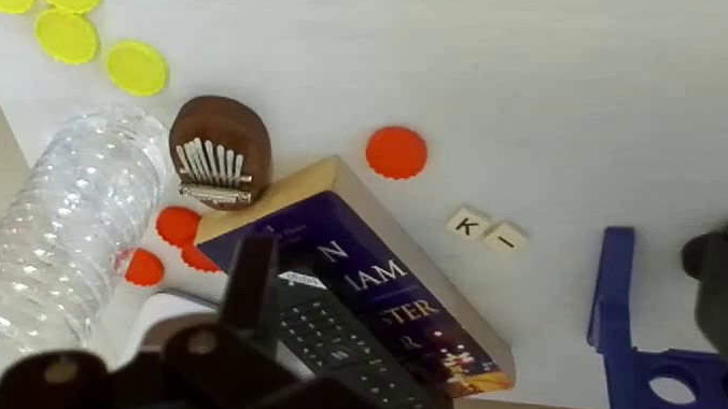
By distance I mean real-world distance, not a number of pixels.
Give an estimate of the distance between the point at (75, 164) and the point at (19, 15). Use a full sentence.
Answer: The distance of the point at (75, 164) from the point at (19, 15) is about 8 cm.
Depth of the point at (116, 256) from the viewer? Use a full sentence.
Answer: From the lens, the point at (116, 256) is about 39 cm away.
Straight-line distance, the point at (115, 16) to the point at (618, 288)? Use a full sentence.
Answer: The real-world distance between the point at (115, 16) and the point at (618, 288) is approximately 30 cm.
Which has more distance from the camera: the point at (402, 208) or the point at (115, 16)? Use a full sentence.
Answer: Between the point at (402, 208) and the point at (115, 16), the one that lies farther from the camera is the point at (402, 208).
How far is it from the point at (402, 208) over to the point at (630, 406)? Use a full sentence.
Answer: The vector from the point at (402, 208) to the point at (630, 406) has a length of 15 cm.
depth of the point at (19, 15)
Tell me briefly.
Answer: The point at (19, 15) sits 39 cm from the camera.
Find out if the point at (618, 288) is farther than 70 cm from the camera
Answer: no
